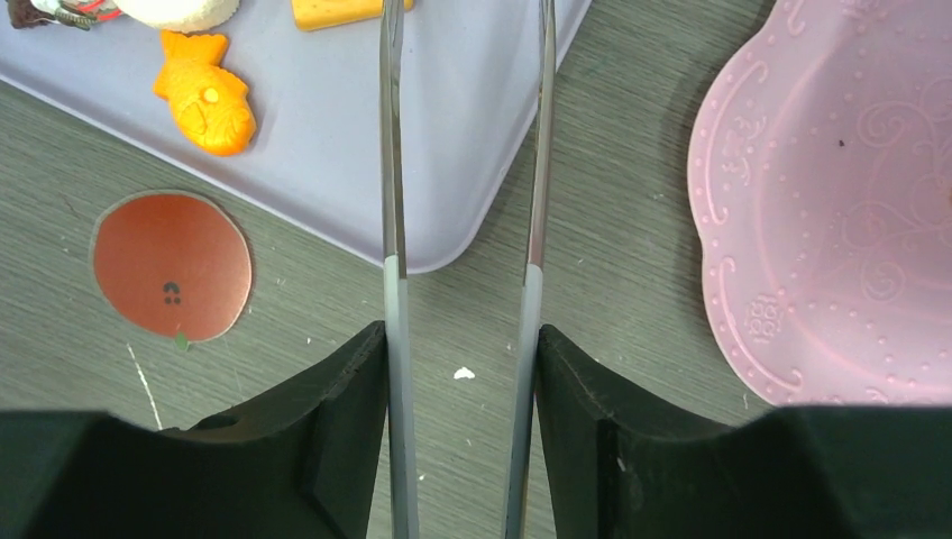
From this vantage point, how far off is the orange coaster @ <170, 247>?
25.1 cm
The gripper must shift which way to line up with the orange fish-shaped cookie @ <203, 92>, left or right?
left
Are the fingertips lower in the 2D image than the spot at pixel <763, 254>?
yes
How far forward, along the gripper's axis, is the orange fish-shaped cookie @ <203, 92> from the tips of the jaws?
12.5 cm
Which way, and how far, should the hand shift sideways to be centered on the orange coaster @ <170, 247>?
left by 15.3 cm
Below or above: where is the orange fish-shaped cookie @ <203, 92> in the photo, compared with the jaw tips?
above
